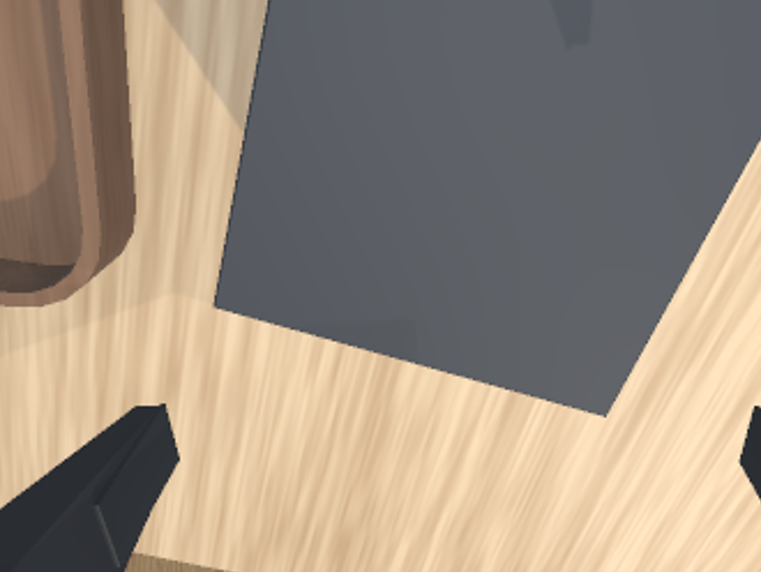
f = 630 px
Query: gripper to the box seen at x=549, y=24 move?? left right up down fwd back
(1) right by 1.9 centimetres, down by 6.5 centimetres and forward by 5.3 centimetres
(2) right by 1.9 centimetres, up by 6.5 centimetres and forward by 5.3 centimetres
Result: 2
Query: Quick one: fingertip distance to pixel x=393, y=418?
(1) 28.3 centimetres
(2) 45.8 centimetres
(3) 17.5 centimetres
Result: 3
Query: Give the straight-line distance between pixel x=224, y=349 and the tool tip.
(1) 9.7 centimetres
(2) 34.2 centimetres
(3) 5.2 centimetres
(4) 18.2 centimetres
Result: 4
